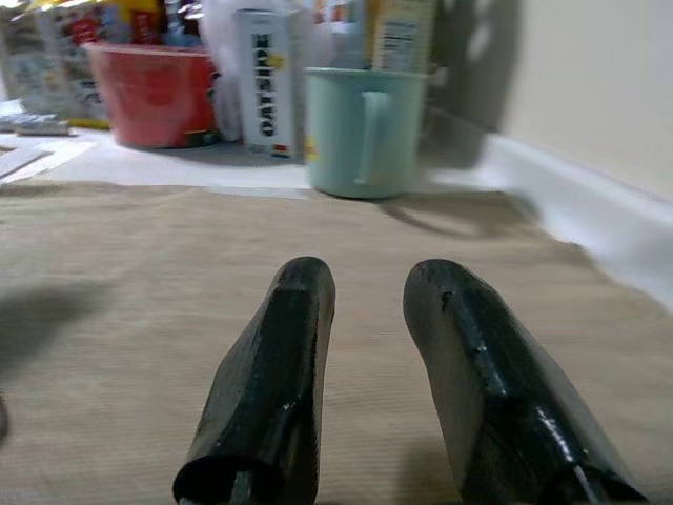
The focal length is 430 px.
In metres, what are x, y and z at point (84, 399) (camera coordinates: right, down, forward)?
(-0.074, 0.045, 0.123)

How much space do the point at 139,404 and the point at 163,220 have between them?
5.69 inches

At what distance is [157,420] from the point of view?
11.8cm

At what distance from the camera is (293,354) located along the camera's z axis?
0.208 feet

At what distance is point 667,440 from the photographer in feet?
0.403

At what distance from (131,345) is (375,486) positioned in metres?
0.095

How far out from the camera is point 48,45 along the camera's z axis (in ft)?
1.444

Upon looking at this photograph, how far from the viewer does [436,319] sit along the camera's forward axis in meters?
0.082

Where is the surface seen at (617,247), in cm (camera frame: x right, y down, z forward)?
(15.2, 0.0, 22.5)

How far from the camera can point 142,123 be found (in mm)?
390

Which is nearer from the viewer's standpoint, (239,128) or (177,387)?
(177,387)

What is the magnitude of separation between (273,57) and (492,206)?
0.214 meters

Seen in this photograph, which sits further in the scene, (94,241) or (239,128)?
(239,128)

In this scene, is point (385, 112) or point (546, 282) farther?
point (385, 112)

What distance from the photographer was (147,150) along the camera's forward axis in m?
0.400

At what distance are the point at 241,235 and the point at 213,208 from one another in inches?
1.79

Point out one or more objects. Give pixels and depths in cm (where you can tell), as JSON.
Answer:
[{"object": "red bowl", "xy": [154, 93], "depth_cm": 37.6}, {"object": "pale green mug", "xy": [362, 127], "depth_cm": 27.2}, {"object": "white carton", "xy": [265, 82], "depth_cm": 36.1}, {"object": "pale wall", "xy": [590, 74]}]

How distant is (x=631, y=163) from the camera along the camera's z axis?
0.782ft
